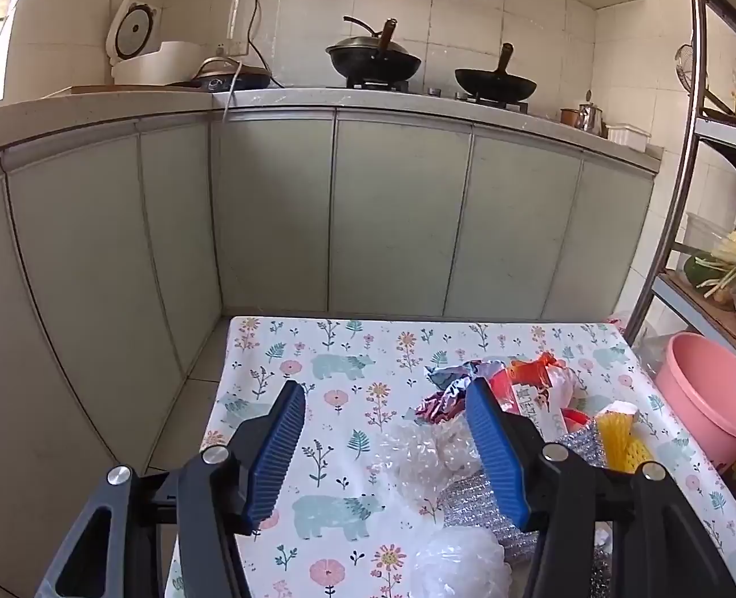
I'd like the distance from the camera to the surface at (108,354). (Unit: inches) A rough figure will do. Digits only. 21
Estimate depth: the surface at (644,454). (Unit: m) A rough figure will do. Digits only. 0.21
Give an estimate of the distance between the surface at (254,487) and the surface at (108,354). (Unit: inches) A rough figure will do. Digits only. 26
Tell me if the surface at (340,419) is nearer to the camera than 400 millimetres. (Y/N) Y
